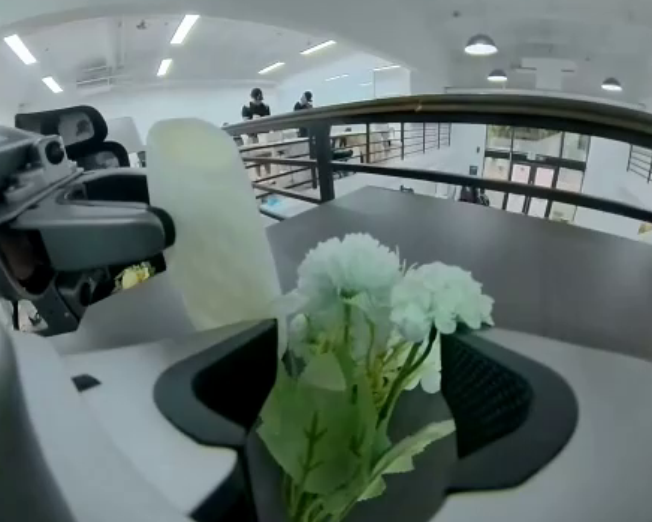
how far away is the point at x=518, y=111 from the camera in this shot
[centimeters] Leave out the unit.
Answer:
34
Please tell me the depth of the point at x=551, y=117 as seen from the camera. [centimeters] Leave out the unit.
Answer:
29
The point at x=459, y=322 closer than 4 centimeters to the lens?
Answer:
No
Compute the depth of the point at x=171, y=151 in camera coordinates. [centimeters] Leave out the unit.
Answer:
11
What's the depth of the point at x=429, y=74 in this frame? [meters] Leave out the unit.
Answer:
3.80
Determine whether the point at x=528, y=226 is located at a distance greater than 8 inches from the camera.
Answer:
Yes
